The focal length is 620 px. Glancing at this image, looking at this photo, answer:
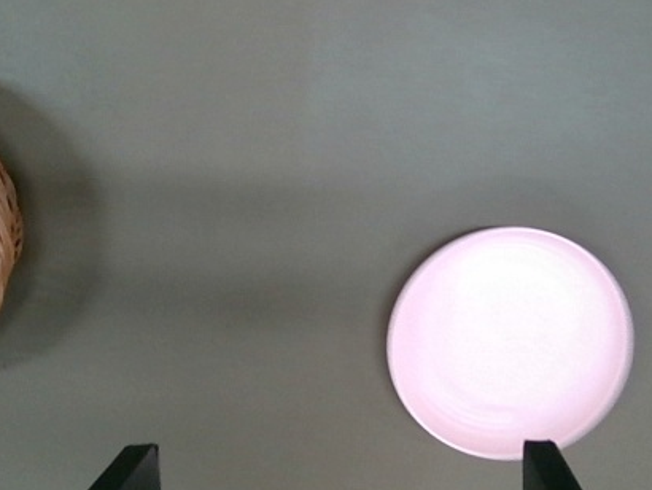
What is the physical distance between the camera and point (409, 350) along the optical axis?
1.656 feet

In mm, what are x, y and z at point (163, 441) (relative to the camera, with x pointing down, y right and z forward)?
(169, -139, 549)

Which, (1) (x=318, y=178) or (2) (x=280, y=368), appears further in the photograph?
(2) (x=280, y=368)

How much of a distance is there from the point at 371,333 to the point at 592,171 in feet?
0.737

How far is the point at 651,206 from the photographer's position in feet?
1.570

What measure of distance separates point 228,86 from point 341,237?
14.9cm

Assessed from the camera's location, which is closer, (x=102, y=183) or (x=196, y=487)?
(x=102, y=183)

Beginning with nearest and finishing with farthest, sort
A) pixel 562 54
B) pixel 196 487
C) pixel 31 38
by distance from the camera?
pixel 562 54 < pixel 31 38 < pixel 196 487

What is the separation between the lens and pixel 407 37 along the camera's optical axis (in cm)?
47.1

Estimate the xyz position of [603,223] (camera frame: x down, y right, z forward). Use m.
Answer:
(-0.018, 0.227, 0.484)

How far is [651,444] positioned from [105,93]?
54.4 cm

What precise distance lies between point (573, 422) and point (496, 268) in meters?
0.146

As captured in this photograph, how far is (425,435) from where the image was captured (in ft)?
1.738

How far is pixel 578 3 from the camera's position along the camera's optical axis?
17.92 inches

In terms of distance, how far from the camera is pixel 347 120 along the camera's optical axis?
487 millimetres

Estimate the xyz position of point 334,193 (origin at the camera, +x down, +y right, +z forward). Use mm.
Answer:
(-42, 8, 498)

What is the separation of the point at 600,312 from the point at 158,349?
369 mm

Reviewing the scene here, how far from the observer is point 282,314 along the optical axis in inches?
20.49

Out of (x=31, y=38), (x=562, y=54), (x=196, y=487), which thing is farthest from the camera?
(x=196, y=487)

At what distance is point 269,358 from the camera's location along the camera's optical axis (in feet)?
1.733

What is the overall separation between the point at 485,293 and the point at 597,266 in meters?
0.091

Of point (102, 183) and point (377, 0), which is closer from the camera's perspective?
point (377, 0)

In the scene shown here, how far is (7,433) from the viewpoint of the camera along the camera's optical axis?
55.8cm
